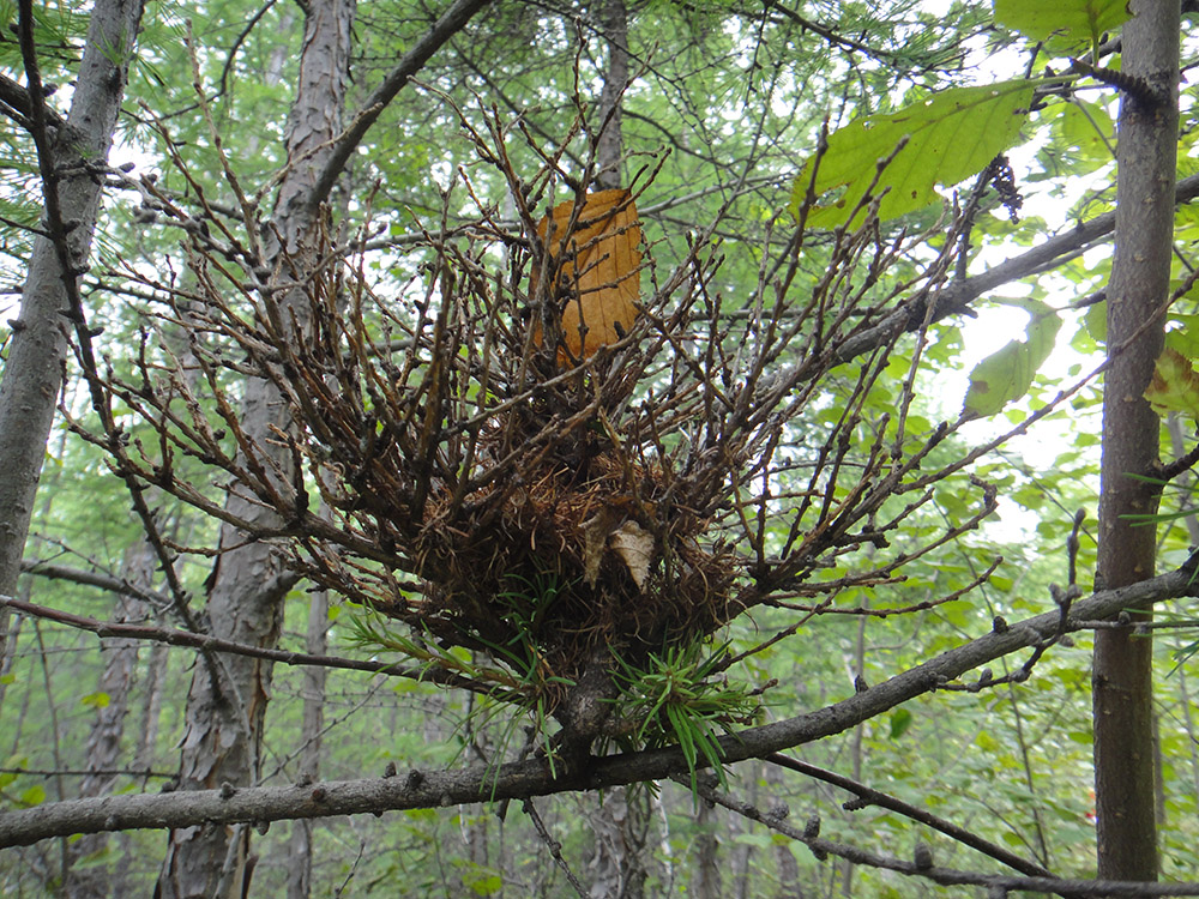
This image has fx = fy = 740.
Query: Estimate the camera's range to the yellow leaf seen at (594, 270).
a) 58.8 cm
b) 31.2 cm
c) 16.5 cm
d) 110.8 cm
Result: b
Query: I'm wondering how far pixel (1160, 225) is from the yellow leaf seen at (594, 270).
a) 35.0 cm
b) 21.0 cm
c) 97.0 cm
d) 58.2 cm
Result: b
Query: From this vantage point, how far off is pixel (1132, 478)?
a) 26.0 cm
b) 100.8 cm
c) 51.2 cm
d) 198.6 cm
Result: a
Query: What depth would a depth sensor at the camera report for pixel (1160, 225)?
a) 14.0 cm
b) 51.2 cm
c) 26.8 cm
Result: c
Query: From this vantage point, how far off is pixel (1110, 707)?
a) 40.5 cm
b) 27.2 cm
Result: b
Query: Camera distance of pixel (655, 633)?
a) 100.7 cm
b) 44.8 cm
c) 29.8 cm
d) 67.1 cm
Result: c
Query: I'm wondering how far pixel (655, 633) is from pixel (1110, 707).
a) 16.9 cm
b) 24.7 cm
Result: a
